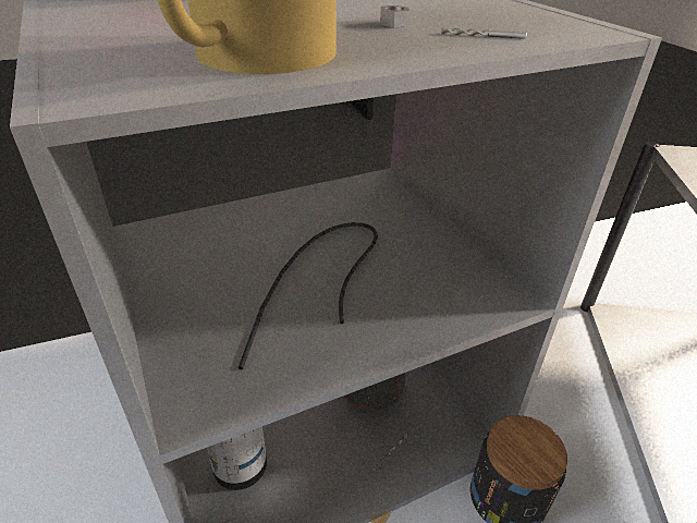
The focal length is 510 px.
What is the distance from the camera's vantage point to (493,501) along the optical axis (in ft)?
1.768

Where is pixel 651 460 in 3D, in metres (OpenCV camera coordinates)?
(0.369, 0.242, 0.621)

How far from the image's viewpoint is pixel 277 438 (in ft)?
2.097

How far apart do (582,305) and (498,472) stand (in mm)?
433

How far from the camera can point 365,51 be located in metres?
0.302

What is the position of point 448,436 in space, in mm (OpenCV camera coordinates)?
(126, 221, 646)

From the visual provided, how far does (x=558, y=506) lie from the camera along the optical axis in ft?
1.927

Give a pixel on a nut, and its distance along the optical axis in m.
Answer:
(394,16), 0.345 m

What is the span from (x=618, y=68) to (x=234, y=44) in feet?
0.892

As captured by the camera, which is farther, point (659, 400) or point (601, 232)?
point (601, 232)

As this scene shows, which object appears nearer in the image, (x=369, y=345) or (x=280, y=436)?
(x=369, y=345)

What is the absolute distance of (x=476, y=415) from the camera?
2.182 feet

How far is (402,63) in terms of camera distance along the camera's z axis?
0.933 ft

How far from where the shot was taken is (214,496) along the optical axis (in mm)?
579

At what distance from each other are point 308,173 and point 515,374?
7.281ft

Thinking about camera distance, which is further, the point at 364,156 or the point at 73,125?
the point at 364,156

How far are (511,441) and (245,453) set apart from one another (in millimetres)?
282

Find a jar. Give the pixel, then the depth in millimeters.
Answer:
(518,471), 507 millimeters

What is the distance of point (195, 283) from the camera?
19.78 inches
